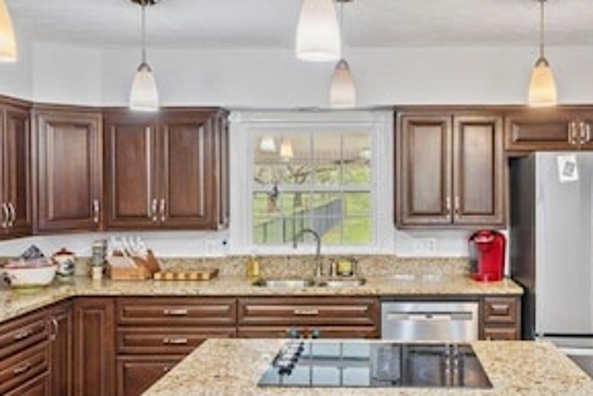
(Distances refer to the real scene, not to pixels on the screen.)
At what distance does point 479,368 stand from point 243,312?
7.36 feet

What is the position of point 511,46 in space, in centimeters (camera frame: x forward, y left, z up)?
(464, -147, 104)

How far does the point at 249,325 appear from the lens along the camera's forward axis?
173 inches

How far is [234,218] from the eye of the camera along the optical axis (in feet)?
16.8

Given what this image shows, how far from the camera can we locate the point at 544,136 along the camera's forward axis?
453 centimetres

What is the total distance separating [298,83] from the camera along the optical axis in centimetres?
494

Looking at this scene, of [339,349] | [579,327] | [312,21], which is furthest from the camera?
[579,327]

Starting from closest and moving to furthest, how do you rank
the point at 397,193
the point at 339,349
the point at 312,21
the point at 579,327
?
the point at 312,21 → the point at 339,349 → the point at 579,327 → the point at 397,193

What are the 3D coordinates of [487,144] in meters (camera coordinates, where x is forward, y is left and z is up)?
(4.58, -1.28, 0.36)

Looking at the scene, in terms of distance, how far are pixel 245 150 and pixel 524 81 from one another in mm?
2025

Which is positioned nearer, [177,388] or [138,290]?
[177,388]

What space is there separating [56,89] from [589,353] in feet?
12.3

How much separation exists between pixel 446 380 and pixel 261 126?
10.4 ft

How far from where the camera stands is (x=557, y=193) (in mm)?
3963

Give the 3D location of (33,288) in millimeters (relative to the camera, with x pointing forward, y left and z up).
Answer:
(4483, 1568, -549)

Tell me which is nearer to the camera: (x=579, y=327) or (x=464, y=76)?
(x=579, y=327)

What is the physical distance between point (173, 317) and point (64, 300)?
25.5 inches

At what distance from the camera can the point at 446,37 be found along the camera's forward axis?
446 cm

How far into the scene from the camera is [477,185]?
4579 millimetres

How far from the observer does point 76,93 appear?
493cm

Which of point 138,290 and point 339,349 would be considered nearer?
point 339,349

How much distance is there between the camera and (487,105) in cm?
461

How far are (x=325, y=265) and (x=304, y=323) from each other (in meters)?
0.68
